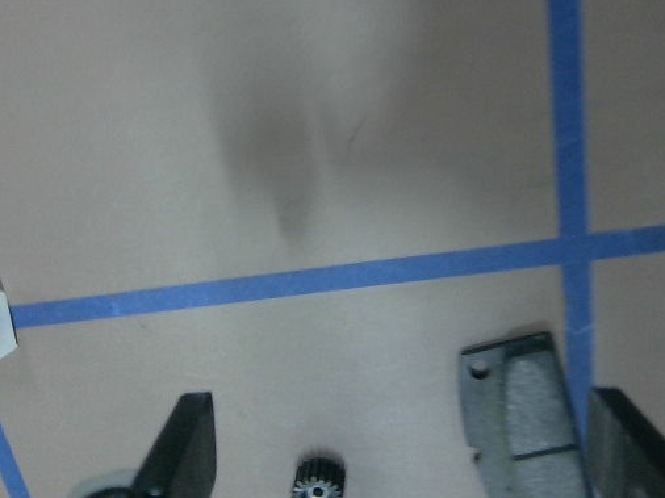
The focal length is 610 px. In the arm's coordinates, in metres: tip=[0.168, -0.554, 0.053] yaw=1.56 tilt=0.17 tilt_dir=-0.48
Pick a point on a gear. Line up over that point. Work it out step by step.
Gear: pixel (321, 477)
Spot straight below the gripper: (397, 294)
Error right in the image ≈ -0.030 m
Error up in the image ≈ -0.078 m
Image right, in the arm's axes = (cos(yaw), sin(yaw)) = (cos(1.56), sin(1.56)) = (0.011, 1.000)
Image up, in the arm's axes = (-sin(yaw), cos(yaw)) = (-1.000, 0.011)
Move = error right × image right + error up × image up = -0.030 × (0.011, 1.000) + (-0.078) × (-1.000, 0.011) = (0.078, -0.031) m
Goal = tip + move = (0.168, -0.554) + (0.078, -0.031) = (0.246, -0.585) m
Length of the move = √(0.078² + (-0.031)²) = 0.084 m
Lined up already (within 0.02 m)? 0.084 ≥ 0.02, so no
